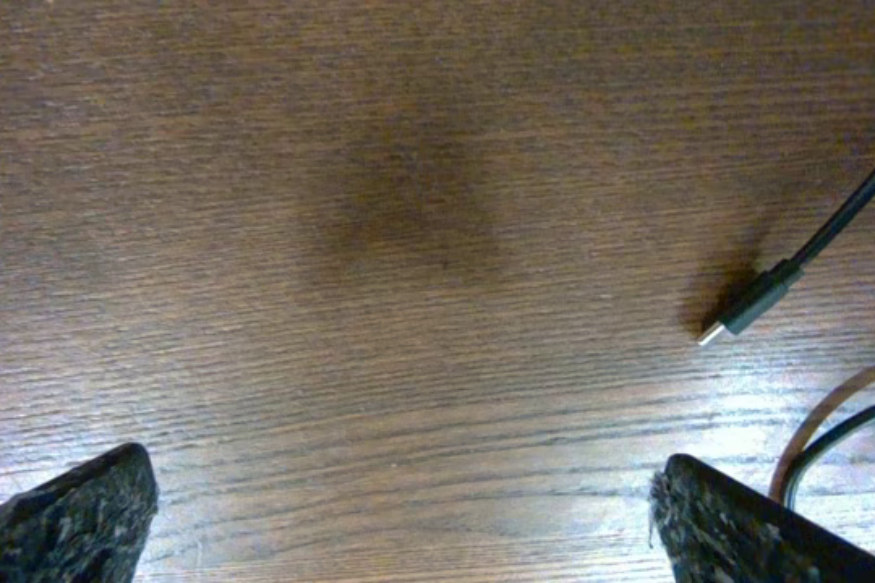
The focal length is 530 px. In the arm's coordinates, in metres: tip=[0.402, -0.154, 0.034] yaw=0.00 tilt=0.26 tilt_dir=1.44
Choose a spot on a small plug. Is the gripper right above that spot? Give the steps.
Small plug: pixel (770, 285)
Going straight down, the gripper lands at: (409, 392)
Gap right in the image ≈ 0.089 m
Gap up in the image ≈ 0.029 m
Image right, in the arm's axes = (cos(yaw), sin(yaw)) = (cos(0.00), sin(0.00)) = (1.000, 0.000)
Image up, in the arm's axes = (-sin(yaw), cos(yaw)) = (0.000, 1.000)
Move = gap right × image right + gap up × image up = 0.089 × (1.000, 0.000) + 0.029 × (0.000, 1.000) = (0.089, 0.029) m
New position = tip + move = (0.402, -0.154) + (0.089, 0.029) = (0.491, -0.125) m
Distance to move = √(0.089² + 0.029²) = 0.094 m
Lined up (within 0.02 m)? 0.094 ≥ 0.02, so no
